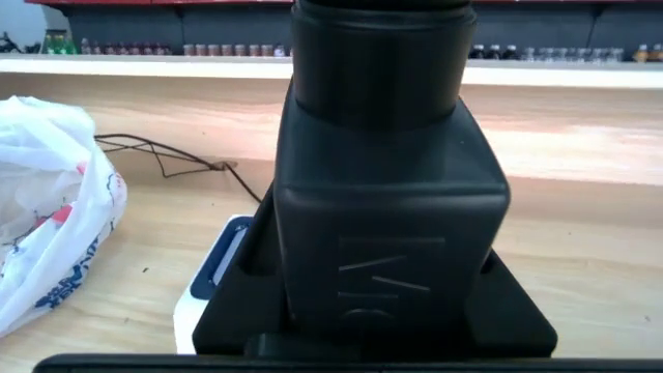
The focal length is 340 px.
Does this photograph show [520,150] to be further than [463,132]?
Yes

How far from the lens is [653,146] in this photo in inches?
18.60

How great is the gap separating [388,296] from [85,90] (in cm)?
71.5

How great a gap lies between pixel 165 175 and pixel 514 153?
1.806 ft

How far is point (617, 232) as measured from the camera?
40.4 centimetres

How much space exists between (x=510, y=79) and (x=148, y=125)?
0.576 metres

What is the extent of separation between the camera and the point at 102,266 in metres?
0.349

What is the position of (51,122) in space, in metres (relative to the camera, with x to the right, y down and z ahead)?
(-0.315, -0.074, 0.384)

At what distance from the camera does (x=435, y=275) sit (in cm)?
6.3

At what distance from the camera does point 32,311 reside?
28.0 centimetres

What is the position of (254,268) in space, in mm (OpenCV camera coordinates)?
(-18, 20, 83)

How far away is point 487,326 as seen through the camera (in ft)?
0.225

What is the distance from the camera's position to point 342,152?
0.192 ft

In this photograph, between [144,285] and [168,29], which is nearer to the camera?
[144,285]

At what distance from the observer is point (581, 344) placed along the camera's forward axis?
266 mm

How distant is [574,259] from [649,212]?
18.3 centimetres

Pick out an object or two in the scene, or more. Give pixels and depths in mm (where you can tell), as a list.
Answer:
- black bottle (384, 206): 54 mm
- scanner (212, 280)
- bag (52, 206)

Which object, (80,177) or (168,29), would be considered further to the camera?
(168,29)
